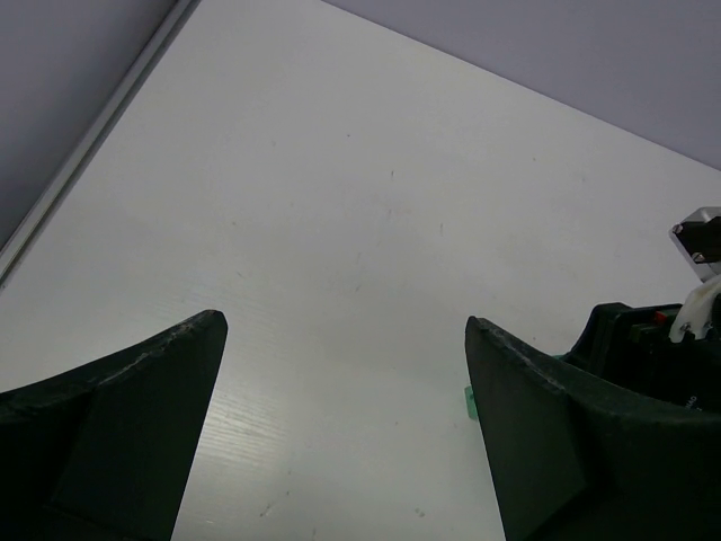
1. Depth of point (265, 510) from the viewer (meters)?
0.350
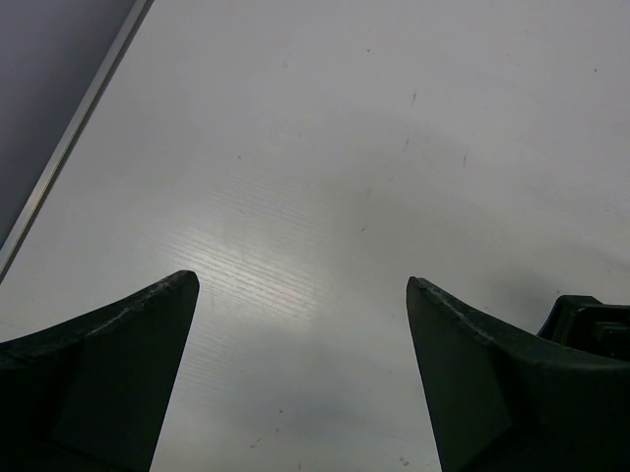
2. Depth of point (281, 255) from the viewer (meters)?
0.365
